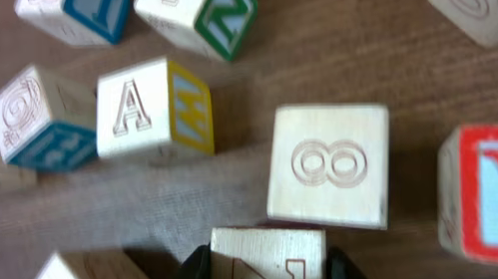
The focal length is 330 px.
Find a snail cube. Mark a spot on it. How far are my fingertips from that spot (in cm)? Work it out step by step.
Where the fingertips would meet: at (269, 262), depth ~ 9.5 cm
Snail cube: at (44, 106), depth ~ 12.4 cm
Ahead = object depth - fingertip depth = 12.4 - 9.5 = 2.9 cm
Right of the fingertips ~ -8.7 cm
Down from the fingertips ~ -4.9 cm
Straight-line distance = sqrt(ahead**2 + right**2 + down**2) = sqrt(2.9**2 + (-8.7)**2 + (-4.9)**2) = 10.4 cm
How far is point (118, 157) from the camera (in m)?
0.113
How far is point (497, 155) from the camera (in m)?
0.071
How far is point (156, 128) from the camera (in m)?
0.104
